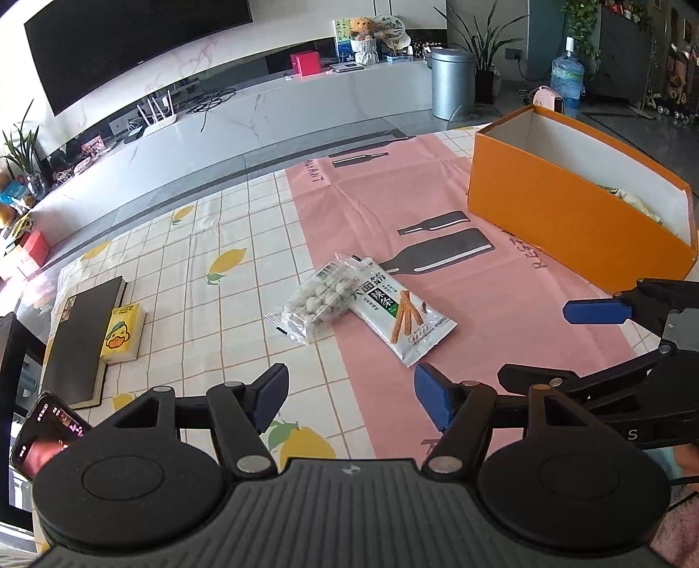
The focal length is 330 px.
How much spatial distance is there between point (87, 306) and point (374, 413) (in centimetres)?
43.5

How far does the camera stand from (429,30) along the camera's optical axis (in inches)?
58.51

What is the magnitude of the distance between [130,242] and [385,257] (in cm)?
43.9

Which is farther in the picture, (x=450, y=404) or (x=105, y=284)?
(x=105, y=284)

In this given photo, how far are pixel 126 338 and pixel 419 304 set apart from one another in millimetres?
328

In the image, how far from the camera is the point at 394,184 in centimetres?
46.2

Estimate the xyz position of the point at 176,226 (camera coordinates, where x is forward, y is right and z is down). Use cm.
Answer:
(47.9, -28.5, -10.8)

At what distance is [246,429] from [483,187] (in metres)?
0.389

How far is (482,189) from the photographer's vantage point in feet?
1.221

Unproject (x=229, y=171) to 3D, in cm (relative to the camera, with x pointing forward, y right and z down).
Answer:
(143.5, -57.9, -58.5)

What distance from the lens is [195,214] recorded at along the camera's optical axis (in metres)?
0.491

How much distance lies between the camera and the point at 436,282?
342 mm

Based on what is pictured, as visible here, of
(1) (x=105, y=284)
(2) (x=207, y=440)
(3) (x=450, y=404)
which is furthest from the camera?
(1) (x=105, y=284)

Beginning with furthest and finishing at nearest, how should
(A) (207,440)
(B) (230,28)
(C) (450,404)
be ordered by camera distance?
1. (B) (230,28)
2. (A) (207,440)
3. (C) (450,404)

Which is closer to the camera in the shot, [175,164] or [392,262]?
[392,262]

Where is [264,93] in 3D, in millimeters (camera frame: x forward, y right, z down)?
(1345, -413, -962)

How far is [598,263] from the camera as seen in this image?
29.1cm

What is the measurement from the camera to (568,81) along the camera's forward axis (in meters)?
1.591

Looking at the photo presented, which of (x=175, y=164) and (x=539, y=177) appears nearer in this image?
(x=539, y=177)

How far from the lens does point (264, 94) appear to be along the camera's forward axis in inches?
53.03

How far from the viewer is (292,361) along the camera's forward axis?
302 mm

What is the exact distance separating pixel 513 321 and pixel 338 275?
18.4 cm

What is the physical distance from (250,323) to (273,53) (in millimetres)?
1757
